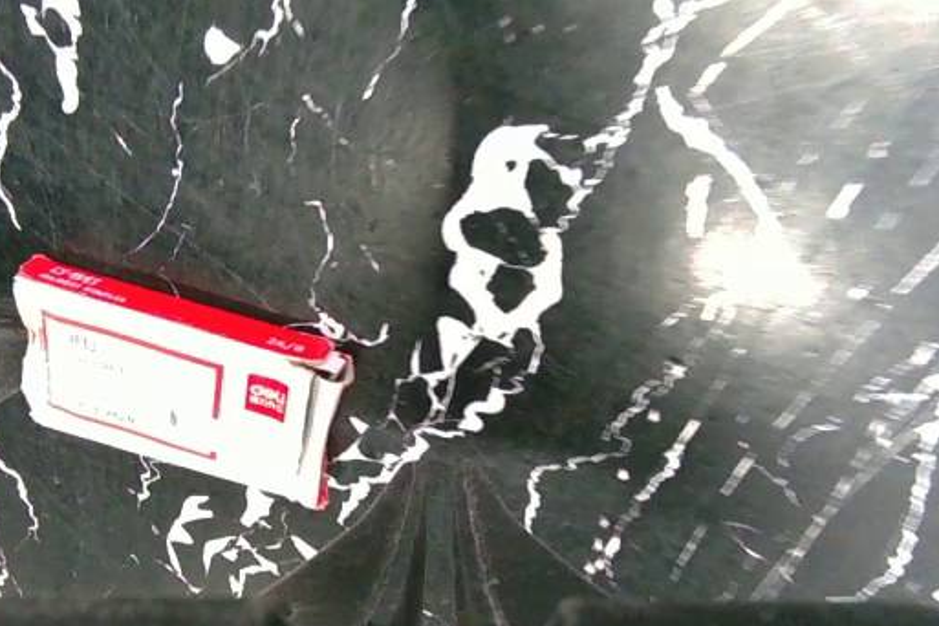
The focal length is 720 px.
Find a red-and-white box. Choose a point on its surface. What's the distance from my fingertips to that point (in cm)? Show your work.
Where the fingertips would meet: at (438, 481), depth ≈ 14.9 cm
Red-and-white box: at (154, 374), depth ≈ 15.5 cm
Ahead = object depth - fingertip depth = 15.5 - 14.9 = 0.6 cm
Right of the fingertips ≈ -6.2 cm
Down from the fingertips ≈ -2.2 cm
Distance = sqrt(ahead^2 + right^2 + down^2) = sqrt(0.6^2 + (-6.2)^2 + (-2.2)^2) = 6.6 cm
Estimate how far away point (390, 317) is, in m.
0.15
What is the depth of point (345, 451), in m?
0.17
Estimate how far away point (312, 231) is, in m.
0.14
